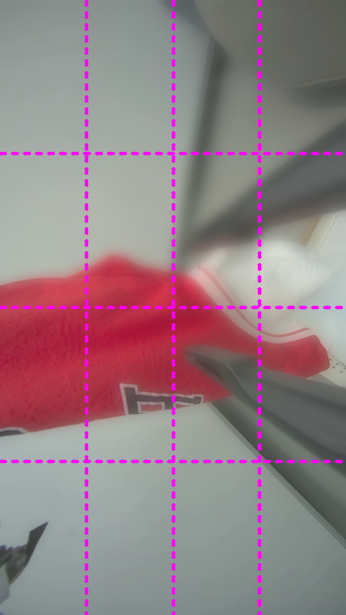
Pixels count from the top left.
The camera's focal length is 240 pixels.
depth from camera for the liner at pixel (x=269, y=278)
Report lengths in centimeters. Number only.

20.9

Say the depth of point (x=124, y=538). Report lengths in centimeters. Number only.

39.2

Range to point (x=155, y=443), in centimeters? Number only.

55.7

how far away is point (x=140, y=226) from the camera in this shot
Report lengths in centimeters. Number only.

62.5

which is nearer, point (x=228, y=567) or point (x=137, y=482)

point (x=228, y=567)

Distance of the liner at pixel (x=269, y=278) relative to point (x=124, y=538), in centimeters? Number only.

49.6

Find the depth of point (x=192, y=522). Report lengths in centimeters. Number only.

43.2

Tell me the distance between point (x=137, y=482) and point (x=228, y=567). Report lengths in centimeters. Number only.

21.0

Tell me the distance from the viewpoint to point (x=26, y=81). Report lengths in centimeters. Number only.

38.1

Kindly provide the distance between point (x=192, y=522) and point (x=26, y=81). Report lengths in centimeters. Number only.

84.8

